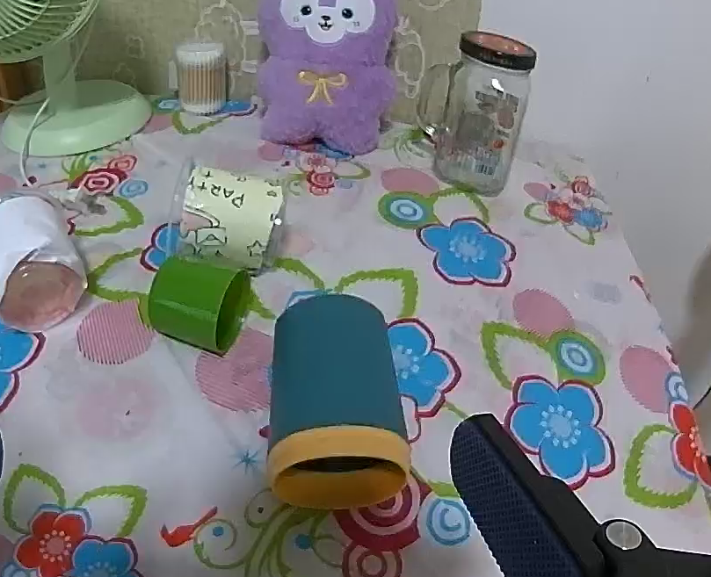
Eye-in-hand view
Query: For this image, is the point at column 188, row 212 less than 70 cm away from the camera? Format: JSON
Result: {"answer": true}
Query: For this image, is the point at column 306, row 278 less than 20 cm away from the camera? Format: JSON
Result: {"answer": false}
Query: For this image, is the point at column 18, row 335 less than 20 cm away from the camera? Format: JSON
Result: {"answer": false}
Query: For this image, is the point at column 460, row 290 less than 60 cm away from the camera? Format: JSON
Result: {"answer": true}
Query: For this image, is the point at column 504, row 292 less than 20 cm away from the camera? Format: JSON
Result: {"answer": false}
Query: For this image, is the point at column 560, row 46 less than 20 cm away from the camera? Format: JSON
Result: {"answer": false}
